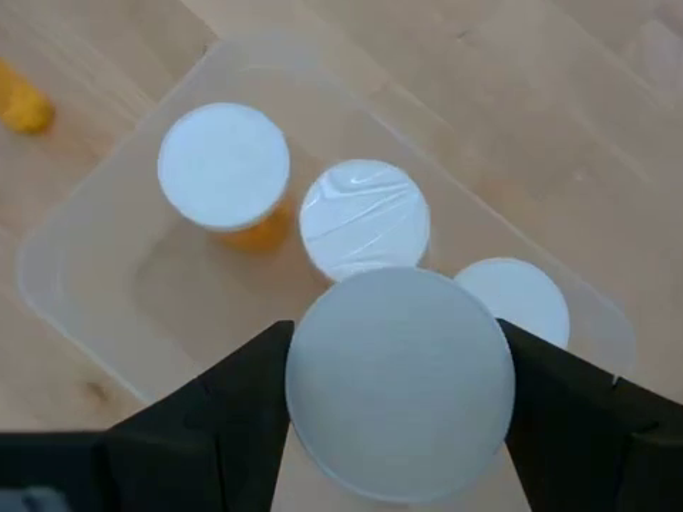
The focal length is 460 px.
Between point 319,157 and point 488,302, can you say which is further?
point 319,157

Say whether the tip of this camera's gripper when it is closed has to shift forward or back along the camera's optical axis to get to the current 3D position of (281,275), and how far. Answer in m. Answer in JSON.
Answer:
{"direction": "forward", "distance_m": 0.106}

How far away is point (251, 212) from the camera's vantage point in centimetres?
15.0

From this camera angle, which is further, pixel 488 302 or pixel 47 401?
pixel 47 401

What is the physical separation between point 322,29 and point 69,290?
177mm

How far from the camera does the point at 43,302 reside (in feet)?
0.69

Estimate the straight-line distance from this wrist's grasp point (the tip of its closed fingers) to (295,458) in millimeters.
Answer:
121

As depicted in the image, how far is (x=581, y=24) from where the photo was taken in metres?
0.24

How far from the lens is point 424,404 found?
0.280 feet

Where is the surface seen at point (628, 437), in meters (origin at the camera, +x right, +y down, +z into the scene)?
(0.036, 0.023, 0.057)

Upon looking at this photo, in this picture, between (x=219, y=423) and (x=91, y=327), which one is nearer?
(x=219, y=423)

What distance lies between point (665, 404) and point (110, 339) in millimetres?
210

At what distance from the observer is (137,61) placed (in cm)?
22.9

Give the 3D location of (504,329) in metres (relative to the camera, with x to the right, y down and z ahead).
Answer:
(0.034, 0.015, 0.097)

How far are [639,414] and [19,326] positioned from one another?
0.24m

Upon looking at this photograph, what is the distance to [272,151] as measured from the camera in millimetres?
154

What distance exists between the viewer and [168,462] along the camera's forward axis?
0.05 m

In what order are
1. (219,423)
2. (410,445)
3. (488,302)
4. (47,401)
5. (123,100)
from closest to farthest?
(219,423) < (410,445) < (488,302) < (47,401) < (123,100)

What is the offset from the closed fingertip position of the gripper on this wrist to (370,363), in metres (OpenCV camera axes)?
(-0.005, 0.001, -0.021)

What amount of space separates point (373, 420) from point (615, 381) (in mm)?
41

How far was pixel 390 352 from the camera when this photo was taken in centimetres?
8.8

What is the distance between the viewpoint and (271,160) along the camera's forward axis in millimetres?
153

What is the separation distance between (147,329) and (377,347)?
155 mm

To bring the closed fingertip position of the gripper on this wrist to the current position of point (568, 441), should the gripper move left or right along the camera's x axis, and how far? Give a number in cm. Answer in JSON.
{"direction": "right", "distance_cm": 2.4}

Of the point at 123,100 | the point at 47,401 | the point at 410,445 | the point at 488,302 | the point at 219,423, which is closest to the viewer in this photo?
the point at 219,423

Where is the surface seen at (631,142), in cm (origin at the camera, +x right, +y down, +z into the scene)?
(14.5, -5.7, 22.8)
